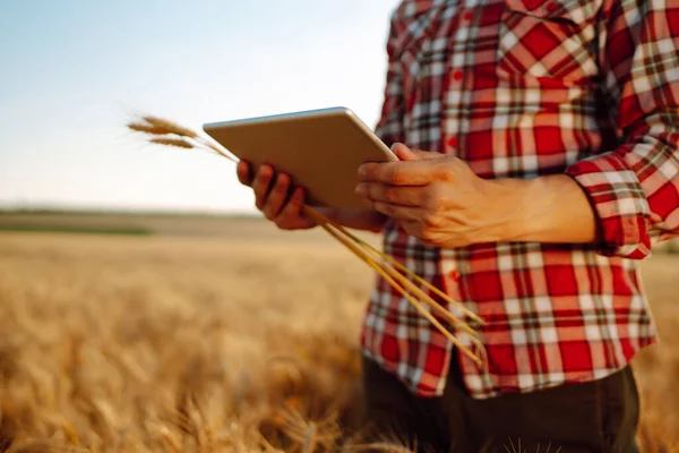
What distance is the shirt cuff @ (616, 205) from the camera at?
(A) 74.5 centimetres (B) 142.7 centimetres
A
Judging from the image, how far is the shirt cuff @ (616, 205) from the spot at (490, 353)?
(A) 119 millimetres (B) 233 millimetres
B
